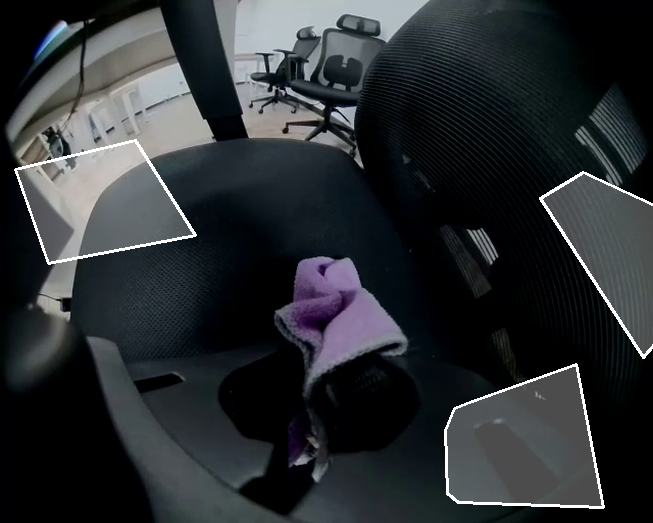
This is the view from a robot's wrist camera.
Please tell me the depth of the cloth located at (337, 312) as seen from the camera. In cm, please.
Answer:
9.8 cm
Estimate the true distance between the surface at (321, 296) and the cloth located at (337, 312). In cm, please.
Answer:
1.5 cm
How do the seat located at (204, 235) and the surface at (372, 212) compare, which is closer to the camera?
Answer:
The seat located at (204, 235)
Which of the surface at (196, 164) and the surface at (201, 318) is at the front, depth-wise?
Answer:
The surface at (201, 318)
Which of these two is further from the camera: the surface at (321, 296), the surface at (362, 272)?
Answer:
The surface at (362, 272)
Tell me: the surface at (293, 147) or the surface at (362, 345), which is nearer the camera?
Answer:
The surface at (362, 345)
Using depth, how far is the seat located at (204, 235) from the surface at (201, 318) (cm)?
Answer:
6.5 cm
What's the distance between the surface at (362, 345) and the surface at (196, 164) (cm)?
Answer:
22.6 cm
